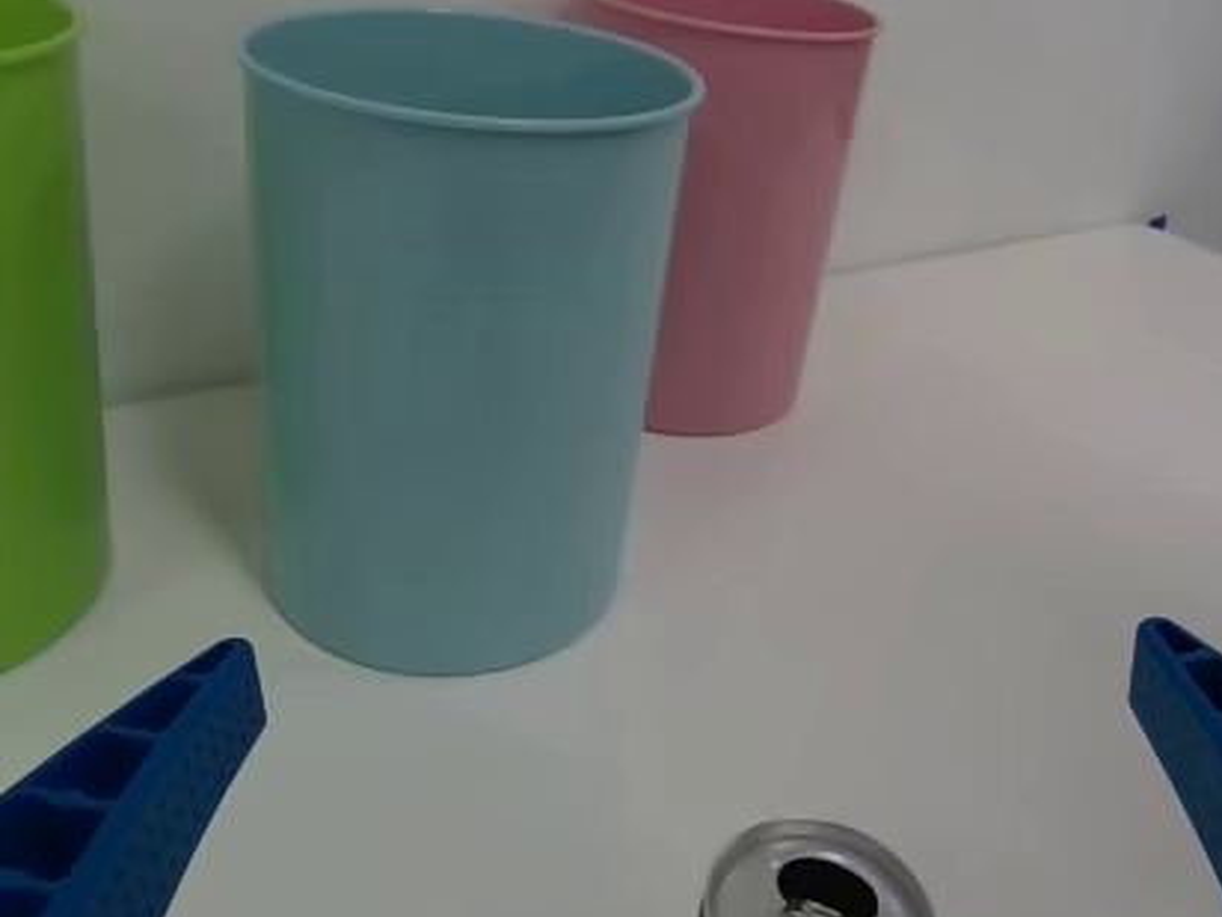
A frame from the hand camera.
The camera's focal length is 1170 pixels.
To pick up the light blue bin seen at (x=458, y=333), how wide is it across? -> 143 mm
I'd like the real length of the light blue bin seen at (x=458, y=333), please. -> 269 mm
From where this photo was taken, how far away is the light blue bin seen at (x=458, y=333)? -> 384 mm
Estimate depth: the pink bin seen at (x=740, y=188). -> 576 mm
